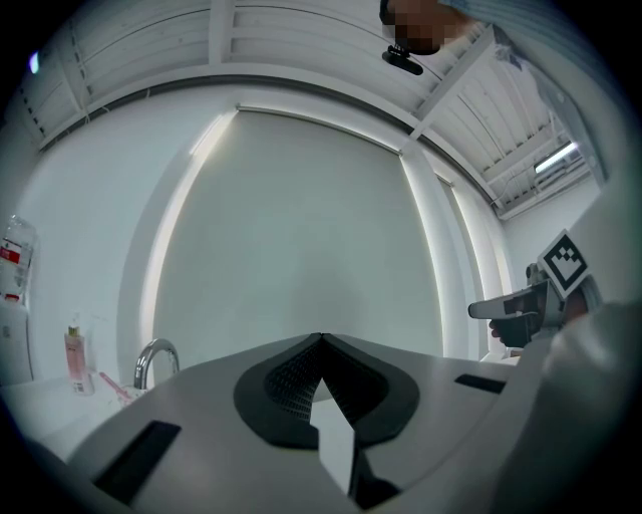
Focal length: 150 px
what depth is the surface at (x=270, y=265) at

About 588mm

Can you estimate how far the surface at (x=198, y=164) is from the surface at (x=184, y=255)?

About 532mm

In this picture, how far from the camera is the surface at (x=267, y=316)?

About 523mm

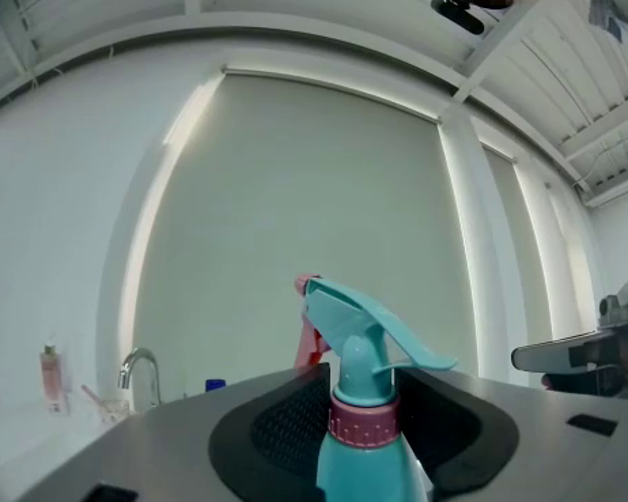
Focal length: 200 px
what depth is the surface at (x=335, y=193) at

About 930mm

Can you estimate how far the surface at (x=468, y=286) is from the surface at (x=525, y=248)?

About 848mm

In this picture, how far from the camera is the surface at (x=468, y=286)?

About 874mm

